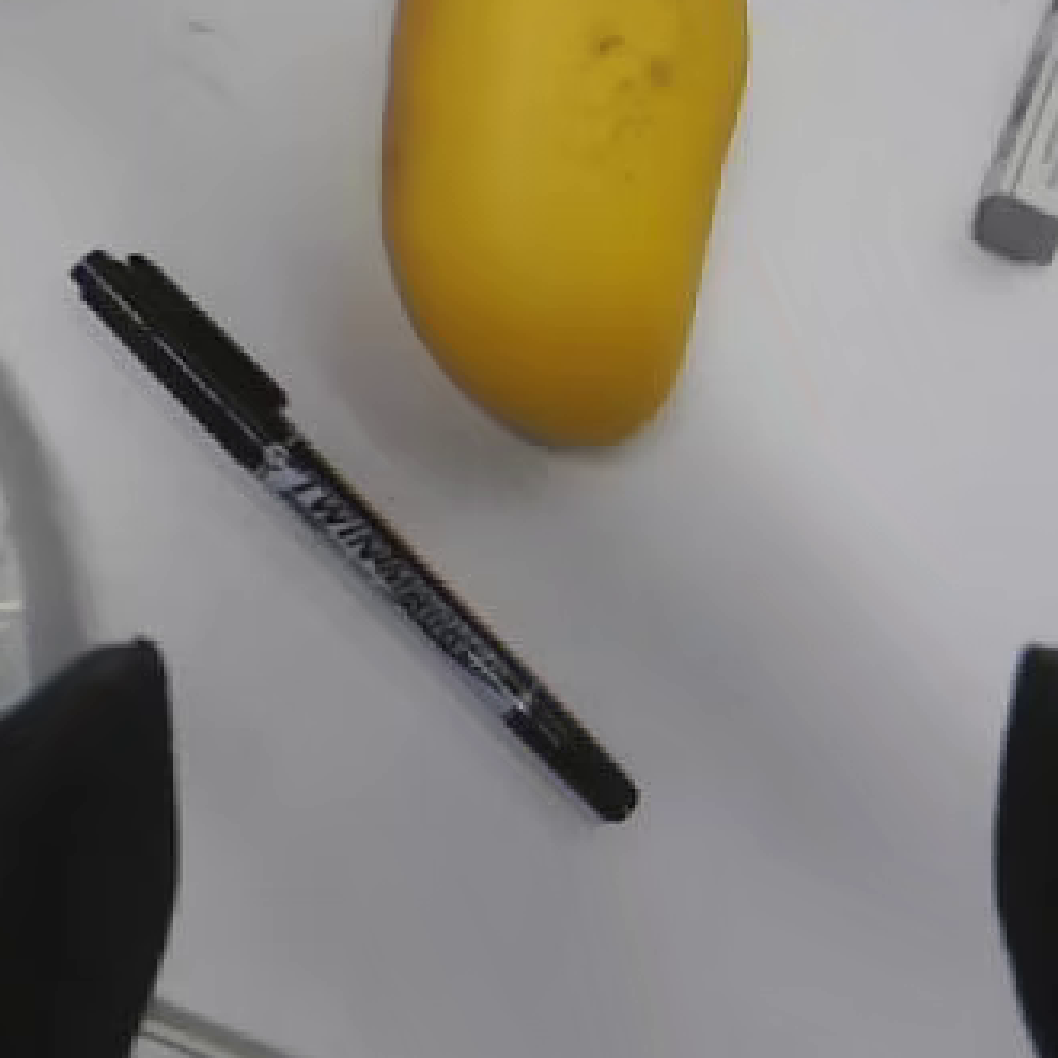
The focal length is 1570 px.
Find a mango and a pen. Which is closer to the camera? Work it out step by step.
Mango: at (565, 91), depth ≈ 24.8 cm
Pen: at (354, 533), depth ≈ 27.8 cm
Depths: 24.8 < 27.8
Answer: mango
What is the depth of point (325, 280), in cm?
29.3
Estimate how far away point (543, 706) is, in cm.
28.0
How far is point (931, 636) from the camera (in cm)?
30.3
